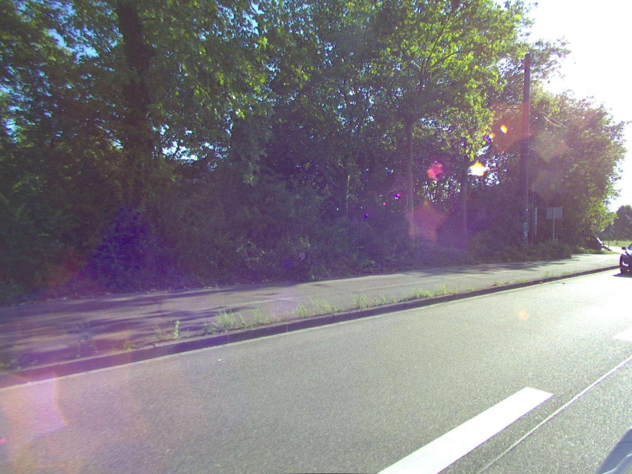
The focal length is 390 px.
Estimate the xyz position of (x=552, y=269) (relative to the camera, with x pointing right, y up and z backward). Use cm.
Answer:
(904, -118, -1470)

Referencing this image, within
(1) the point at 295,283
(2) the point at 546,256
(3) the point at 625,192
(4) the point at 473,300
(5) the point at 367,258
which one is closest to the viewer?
(4) the point at 473,300

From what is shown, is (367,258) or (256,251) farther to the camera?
(367,258)

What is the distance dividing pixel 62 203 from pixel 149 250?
1.97 metres

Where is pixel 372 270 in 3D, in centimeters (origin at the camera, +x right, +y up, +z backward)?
(187, -107, -1287)

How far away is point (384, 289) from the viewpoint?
938 centimetres

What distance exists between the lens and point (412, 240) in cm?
1507

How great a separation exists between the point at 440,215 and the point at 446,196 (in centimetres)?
1992

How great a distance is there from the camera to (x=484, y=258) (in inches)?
705

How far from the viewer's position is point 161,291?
8.36 metres

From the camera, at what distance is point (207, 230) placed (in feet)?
31.4

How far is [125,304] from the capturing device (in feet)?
23.3

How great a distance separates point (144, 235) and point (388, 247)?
8436 mm

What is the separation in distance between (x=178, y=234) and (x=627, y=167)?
46.9 m

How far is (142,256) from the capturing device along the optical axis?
9.52m

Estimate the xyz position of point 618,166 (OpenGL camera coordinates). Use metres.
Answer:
(26.55, 6.00, -33.51)

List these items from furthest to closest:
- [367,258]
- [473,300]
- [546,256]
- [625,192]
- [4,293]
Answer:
[625,192] → [546,256] → [367,258] → [473,300] → [4,293]

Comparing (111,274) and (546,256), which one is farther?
(546,256)

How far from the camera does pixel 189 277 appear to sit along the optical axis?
9.30 meters

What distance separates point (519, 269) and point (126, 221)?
43.1 ft

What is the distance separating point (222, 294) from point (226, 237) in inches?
96.3

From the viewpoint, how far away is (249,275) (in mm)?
10168

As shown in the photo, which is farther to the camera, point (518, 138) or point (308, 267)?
point (518, 138)
